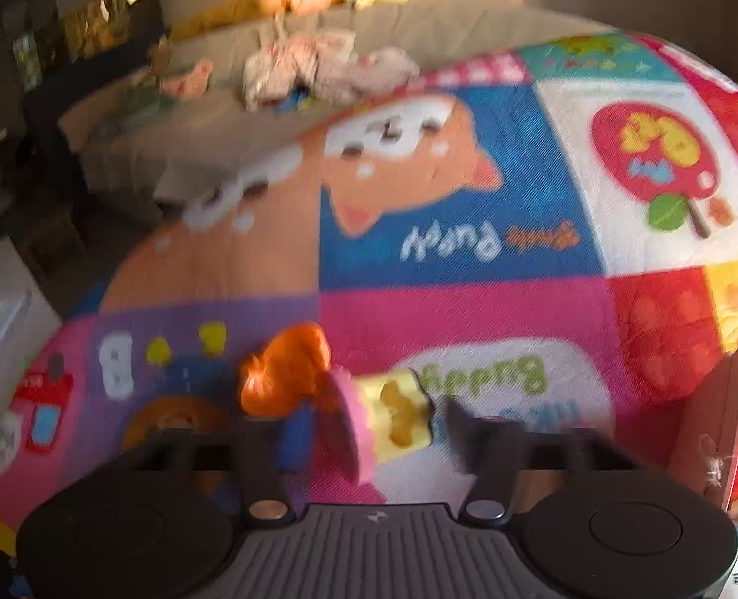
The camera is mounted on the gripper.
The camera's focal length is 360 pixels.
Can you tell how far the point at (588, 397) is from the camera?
0.181 metres

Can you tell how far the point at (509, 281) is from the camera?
0.220 metres

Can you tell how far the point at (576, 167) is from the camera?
0.239 metres

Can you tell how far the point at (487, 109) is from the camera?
0.271 metres

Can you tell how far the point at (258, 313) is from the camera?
0.224 metres

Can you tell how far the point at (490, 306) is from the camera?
0.215 metres

